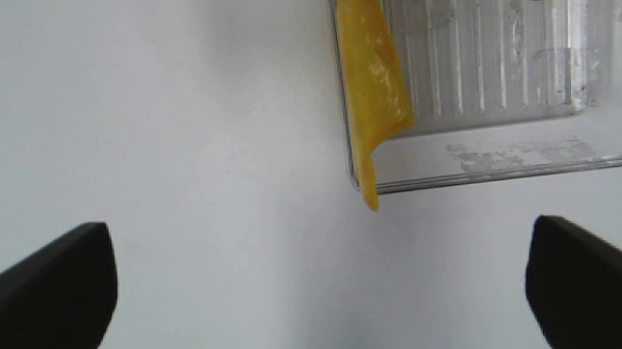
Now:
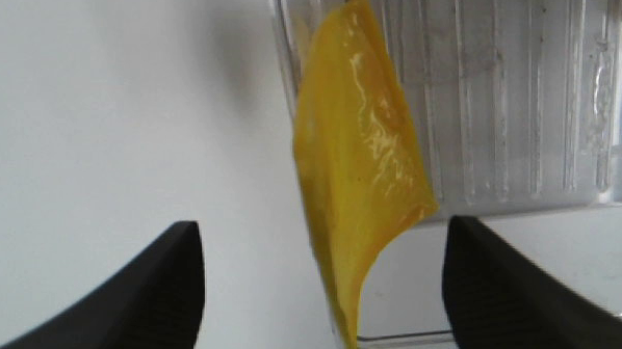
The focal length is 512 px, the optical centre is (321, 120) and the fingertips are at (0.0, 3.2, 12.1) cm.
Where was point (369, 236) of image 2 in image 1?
[373, 129]
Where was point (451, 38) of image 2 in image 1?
[422, 4]
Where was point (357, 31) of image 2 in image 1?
out of view
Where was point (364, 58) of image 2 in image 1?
[367, 13]
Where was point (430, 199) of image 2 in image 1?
[410, 114]
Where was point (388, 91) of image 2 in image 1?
[383, 36]
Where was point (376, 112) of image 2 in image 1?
[375, 49]
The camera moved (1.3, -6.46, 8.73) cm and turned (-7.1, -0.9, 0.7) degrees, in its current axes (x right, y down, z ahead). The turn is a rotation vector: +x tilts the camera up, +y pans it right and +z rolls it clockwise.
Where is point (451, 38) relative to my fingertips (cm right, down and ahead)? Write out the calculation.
Match in image 1: (422, 4)
Lens distortion: small
Corrected for the turn = (422, 4) rotated by (7.1, 0.9, -0.7) degrees = (432, -67)
Parallax in y = -67 - 38 = -105 px
Pixels from centre = -67 - 120 = -187 px
Depth = (focal length × move down - pixels from centre × move ahead) / parallax = (512 × (-6.46) - (-187) × 8.73) / (-105) = (-3307.52 - (-1632.51)) / (-105) = -1675.01 / (-105) = 16.0 cm
Right of the camera = (x - centre x) × depth / focal length = (451 - 321) × 16.0 / 512 = 4.1 cm
Down from the camera = (y - centre y) × depth / focal length = (38 - 120) × 16.0 / 512 = -2.6 cm
From the fingertips = (right, down, depth) - fingertips = (4.1, -2.6, 16.0) - (0.0, 3.2, 12.1) = (4.1, -5.8, 3.9) cm
Between the fingers? no
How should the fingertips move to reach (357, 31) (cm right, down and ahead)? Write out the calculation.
Match in image 1: out of view, so can't triangulate
Depth ≈ 14.9 cm
Right of the camera = (x - centre x) × depth / focal length = (357 - 321) × 14.9 / 512 = 1.0 cm
Down from the camera = (y - centre y) × depth / focal length = (31 - 120) × 14.9 / 512 = -2.6 cm
From the fingertips = (right, down, depth) - fingertips = (1.0, -2.6, 14.9) - (0.0, 3.2, 12.1) = (1.0, -5.8, 2.8) cm
Between the fingers? no
